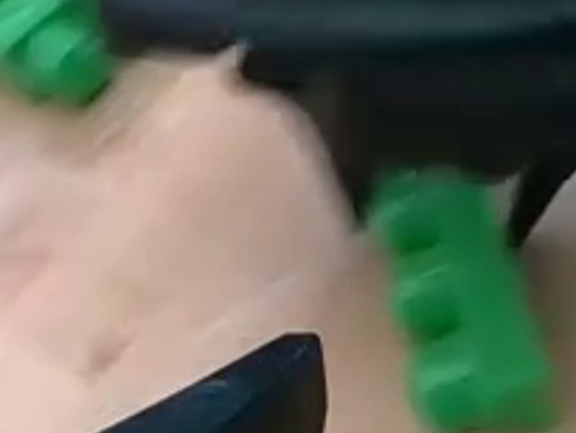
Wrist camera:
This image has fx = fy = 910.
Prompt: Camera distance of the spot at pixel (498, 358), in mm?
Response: 249

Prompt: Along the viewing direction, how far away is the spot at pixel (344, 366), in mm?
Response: 292

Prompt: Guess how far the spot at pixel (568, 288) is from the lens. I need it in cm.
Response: 28.9

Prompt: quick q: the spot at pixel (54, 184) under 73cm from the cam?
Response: Yes

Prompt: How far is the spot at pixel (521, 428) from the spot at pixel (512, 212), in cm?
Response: 7.4

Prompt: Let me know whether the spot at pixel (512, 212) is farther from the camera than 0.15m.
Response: Yes

